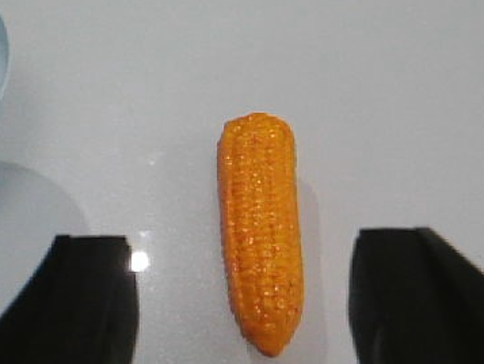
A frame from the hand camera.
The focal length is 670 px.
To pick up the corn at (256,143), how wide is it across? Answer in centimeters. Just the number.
3.9
